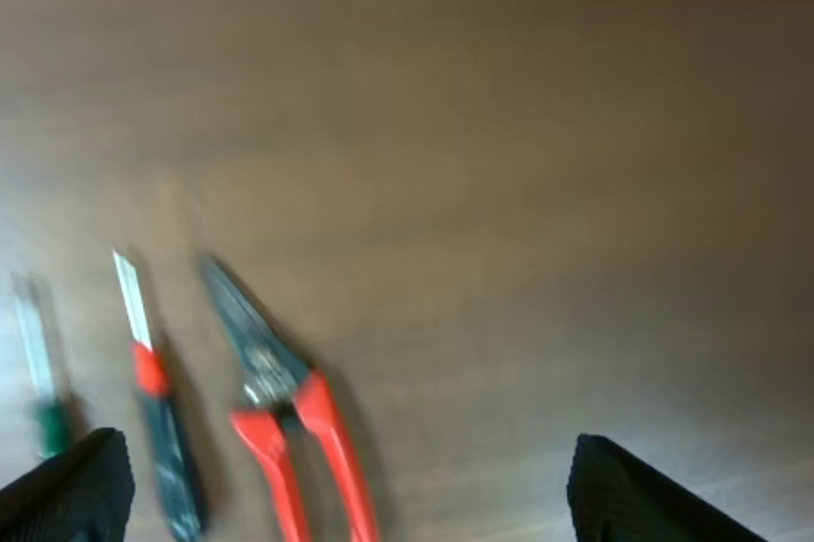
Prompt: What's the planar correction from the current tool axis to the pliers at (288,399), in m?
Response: left by 0.03, down by 0.12

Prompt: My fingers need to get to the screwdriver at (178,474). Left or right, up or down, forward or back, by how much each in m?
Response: left by 0.08, down by 0.14, forward by 0.13

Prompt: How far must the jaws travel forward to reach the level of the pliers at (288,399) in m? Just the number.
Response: 0.16

